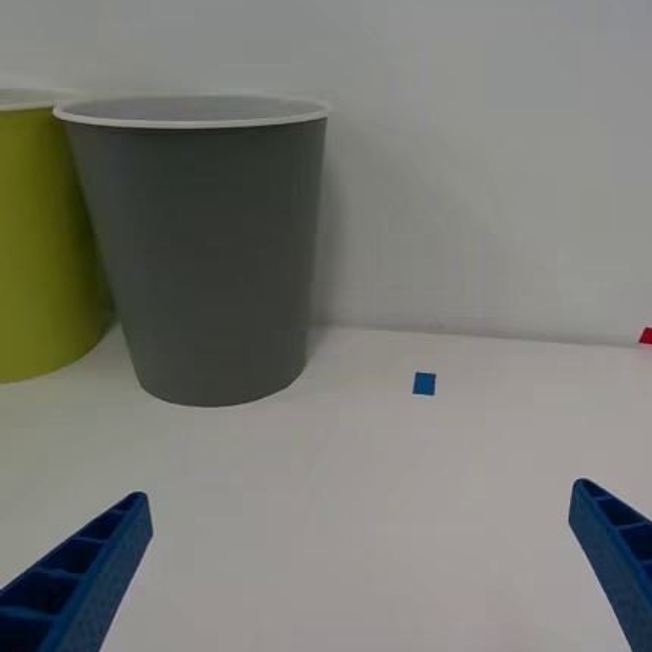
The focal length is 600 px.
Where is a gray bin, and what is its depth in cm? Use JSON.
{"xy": [205, 237], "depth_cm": 41.8}
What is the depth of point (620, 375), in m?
0.56
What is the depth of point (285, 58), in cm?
52.7
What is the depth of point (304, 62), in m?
0.53
